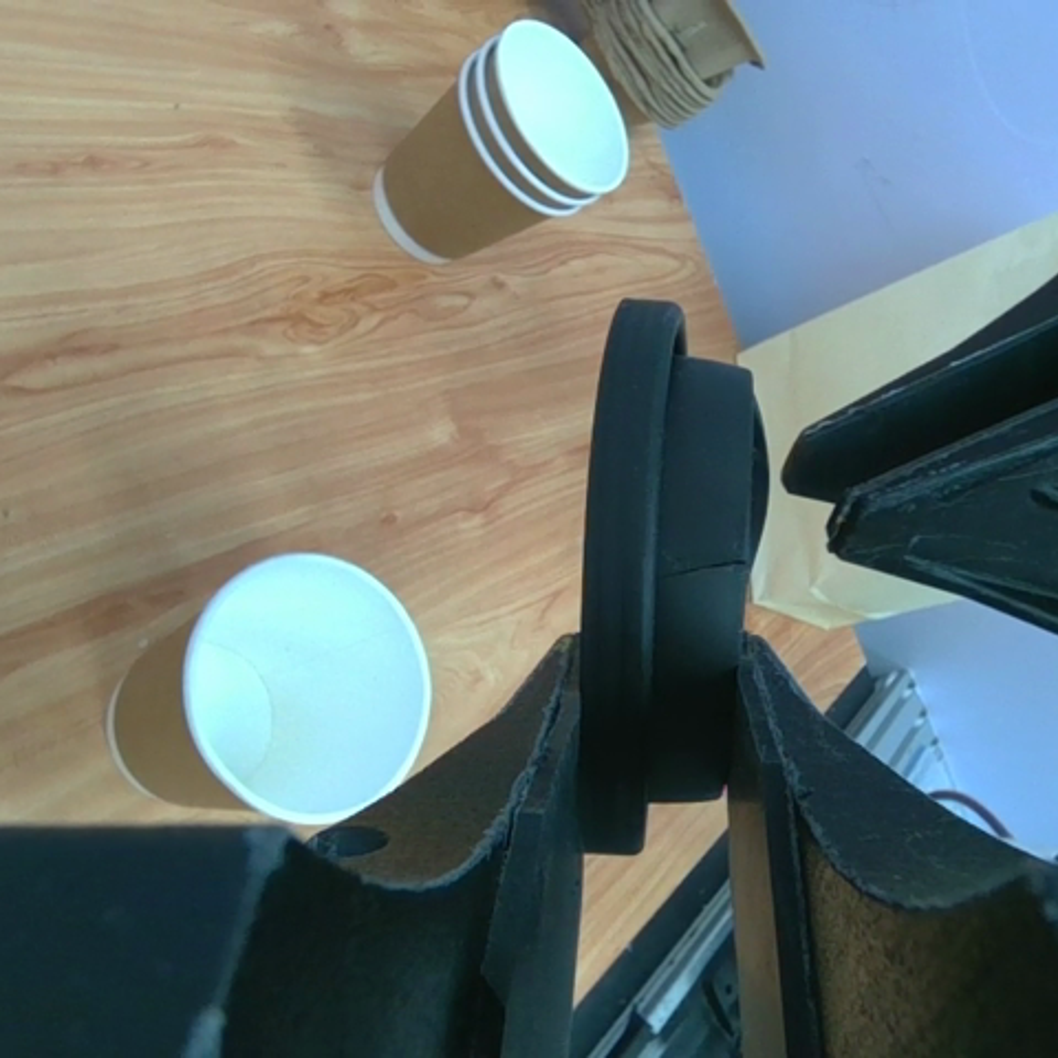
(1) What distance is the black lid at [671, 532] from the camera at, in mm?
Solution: The depth is 123 millimeters.
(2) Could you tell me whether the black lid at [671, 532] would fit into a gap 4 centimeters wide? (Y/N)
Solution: Y
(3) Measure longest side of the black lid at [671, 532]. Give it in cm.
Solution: 6.3 centimeters.
